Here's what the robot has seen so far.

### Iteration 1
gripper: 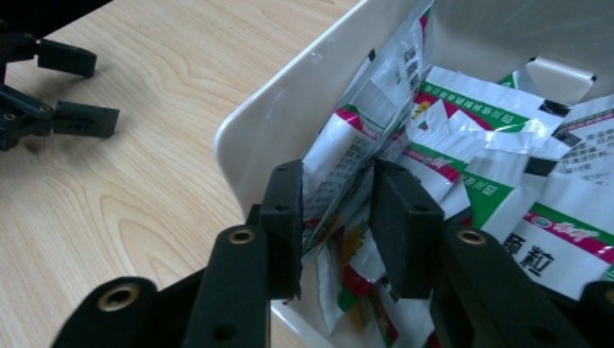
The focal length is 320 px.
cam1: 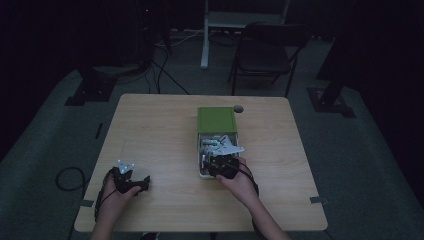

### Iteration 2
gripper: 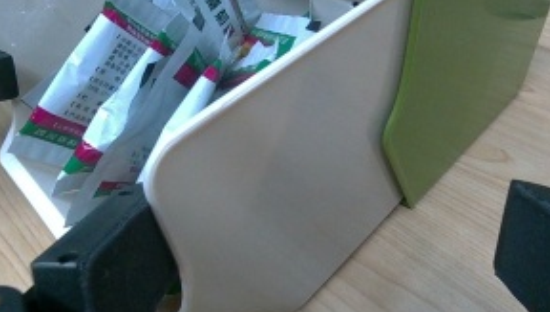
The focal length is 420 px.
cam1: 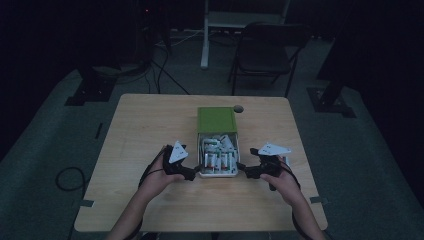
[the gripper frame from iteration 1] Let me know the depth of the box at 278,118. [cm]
10.4 centimetres
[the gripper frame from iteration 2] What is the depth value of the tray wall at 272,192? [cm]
9.8 centimetres
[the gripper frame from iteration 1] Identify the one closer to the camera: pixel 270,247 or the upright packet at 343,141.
pixel 270,247
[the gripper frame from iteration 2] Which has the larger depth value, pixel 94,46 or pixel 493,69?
pixel 493,69
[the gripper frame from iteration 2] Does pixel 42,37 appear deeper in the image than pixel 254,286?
yep
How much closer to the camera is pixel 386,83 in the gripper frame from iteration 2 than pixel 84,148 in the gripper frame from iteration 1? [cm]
11.6 centimetres
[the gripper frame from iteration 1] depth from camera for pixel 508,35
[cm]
13.7 centimetres
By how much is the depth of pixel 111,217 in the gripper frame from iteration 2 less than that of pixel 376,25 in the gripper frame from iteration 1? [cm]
4.8 centimetres
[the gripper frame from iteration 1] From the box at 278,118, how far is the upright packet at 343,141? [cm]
2.7 centimetres
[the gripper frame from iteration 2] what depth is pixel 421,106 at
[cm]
14.7 centimetres
